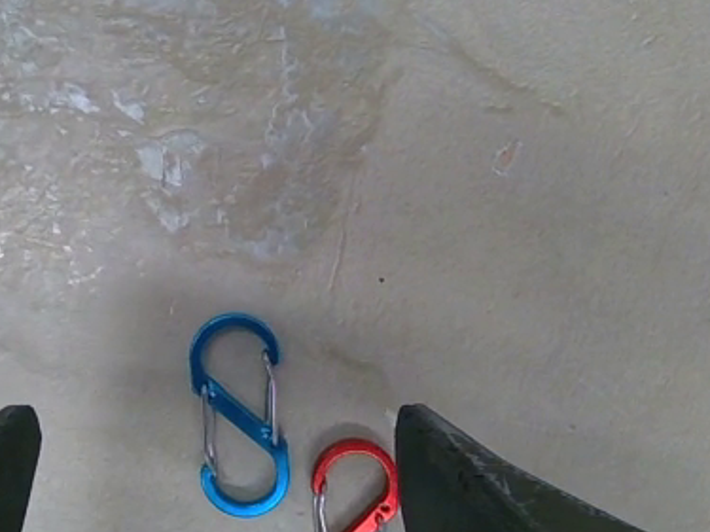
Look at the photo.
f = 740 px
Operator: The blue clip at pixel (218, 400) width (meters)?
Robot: 0.018 m
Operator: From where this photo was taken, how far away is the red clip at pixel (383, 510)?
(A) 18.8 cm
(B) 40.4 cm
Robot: A
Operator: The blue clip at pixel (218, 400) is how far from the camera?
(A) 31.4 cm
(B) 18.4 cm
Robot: B
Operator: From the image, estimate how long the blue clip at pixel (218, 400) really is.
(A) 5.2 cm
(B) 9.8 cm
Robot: A
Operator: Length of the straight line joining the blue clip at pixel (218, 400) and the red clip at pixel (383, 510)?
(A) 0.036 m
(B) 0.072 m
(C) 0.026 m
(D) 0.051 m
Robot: D
